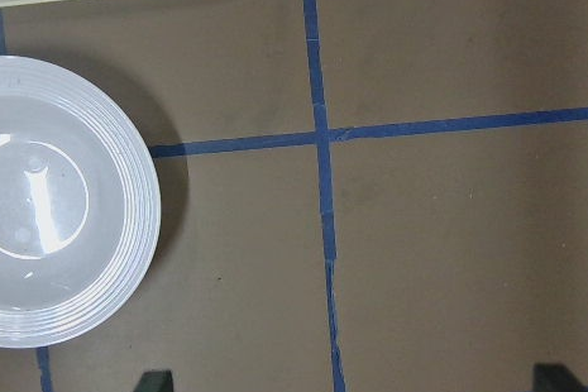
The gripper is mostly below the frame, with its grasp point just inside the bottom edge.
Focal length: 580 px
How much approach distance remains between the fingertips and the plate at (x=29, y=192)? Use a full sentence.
To be level with the plate at (x=29, y=192), the gripper must still advance 30.9 centimeters.
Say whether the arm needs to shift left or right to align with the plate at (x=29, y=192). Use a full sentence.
The plate at (x=29, y=192) is positioned to the gripper's left.
